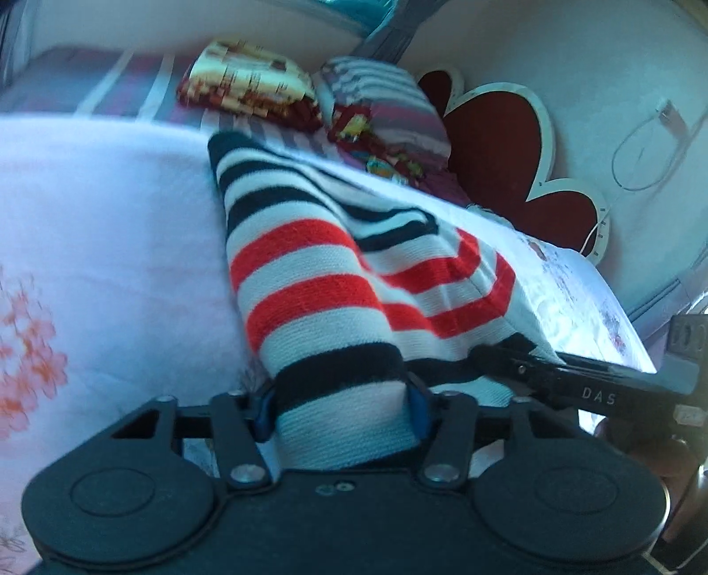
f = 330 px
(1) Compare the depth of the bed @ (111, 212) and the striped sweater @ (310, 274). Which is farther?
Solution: The bed sits farther back.
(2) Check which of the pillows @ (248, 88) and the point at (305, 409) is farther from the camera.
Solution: The pillows @ (248, 88) is farther.
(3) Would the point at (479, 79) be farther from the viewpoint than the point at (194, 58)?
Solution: yes
